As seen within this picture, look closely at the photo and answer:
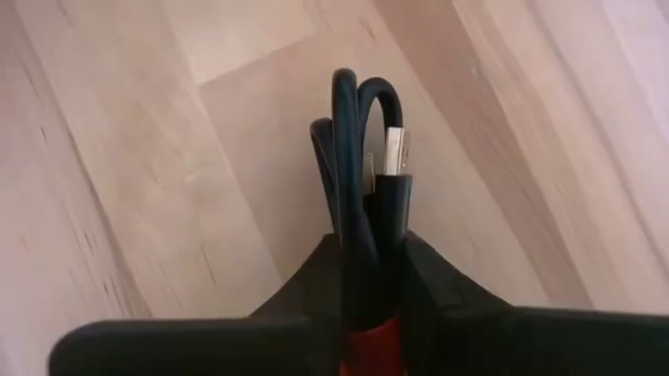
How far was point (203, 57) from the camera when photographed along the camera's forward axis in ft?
0.357

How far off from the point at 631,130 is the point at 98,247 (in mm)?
181

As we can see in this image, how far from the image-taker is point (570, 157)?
0.112 meters

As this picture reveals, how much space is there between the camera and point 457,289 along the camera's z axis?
0.224ft

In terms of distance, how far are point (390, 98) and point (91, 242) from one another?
10.6 centimetres

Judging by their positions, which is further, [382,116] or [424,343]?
[382,116]

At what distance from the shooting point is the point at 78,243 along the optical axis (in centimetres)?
10.9

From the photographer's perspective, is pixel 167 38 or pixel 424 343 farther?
pixel 167 38

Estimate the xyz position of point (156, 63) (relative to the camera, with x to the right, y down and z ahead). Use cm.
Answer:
(-5.7, -4.1, 10.9)

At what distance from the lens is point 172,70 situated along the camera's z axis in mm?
109

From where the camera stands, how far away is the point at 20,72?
10.9 centimetres

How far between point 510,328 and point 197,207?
94mm

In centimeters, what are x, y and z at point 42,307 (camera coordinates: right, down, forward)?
(-9.4, 3.8, 10.9)

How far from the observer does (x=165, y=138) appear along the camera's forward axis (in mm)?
109

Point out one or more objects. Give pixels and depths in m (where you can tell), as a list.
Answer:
- dark coiled USB cable (360, 157)
- silver plug (395, 151): 0.097 m

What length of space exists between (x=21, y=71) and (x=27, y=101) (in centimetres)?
1.0

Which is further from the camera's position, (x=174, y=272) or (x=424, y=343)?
(x=174, y=272)

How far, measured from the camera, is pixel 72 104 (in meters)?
0.109
